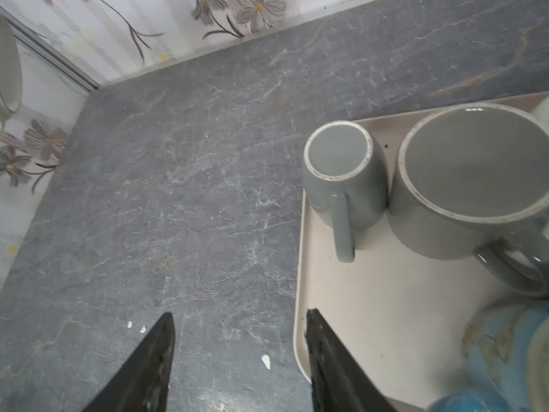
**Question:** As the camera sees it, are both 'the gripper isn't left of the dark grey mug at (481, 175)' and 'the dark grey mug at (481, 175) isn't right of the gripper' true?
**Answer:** no

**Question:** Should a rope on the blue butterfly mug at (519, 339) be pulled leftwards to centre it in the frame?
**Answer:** yes

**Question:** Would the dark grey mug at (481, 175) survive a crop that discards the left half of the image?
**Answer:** yes

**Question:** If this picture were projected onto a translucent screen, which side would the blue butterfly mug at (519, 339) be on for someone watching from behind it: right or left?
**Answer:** left

